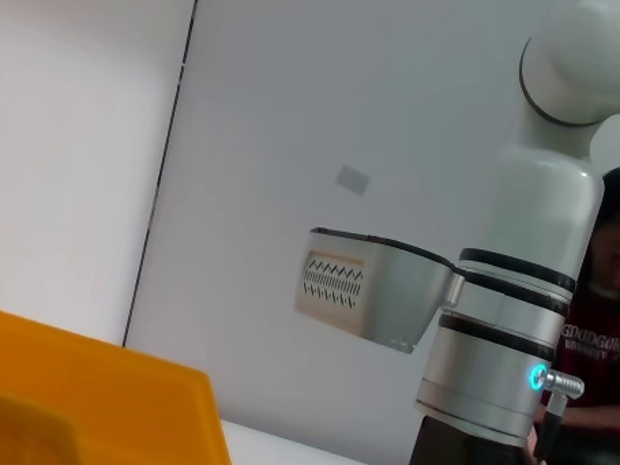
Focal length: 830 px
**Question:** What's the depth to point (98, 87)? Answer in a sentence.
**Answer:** Measured from the camera, point (98, 87) is 70.3 cm away.

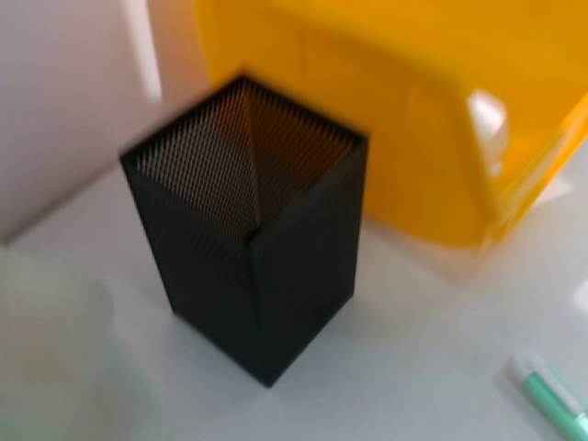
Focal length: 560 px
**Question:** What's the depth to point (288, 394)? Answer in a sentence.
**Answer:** Measured from the camera, point (288, 394) is 26.9 cm away.

